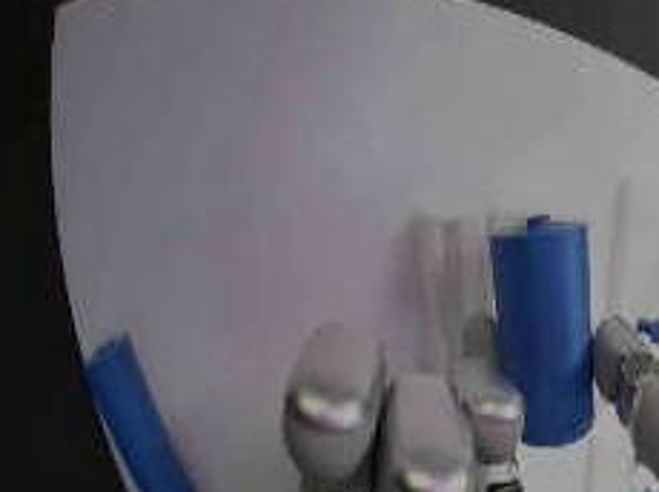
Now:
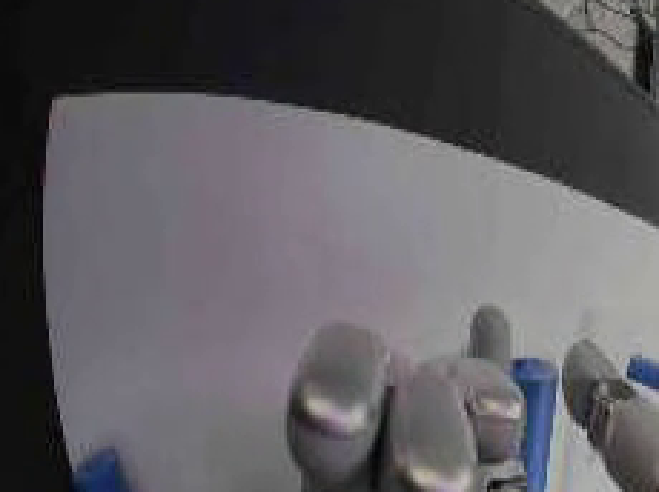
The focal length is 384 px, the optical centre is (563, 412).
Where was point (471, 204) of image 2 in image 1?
[498, 64]
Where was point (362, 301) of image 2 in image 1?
[388, 165]
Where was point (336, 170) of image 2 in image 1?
[353, 32]
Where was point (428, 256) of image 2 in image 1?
[456, 116]
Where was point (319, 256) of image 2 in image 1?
[339, 119]
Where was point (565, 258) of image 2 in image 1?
[601, 125]
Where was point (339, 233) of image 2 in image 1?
[360, 95]
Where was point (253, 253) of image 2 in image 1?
[269, 122]
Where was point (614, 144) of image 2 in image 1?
[645, 11]
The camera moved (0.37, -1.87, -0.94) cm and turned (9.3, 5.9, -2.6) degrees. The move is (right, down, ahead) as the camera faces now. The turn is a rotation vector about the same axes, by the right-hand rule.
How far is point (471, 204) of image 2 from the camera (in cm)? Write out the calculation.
Same point in image 1: (498, 64)
Lens distortion: too large to triangulate
Depth by eye ≈ 14.2 cm
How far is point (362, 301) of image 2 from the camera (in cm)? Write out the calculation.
Same point in image 1: (388, 165)
Lens distortion: too large to triangulate
Depth by eye ≈ 12.0 cm
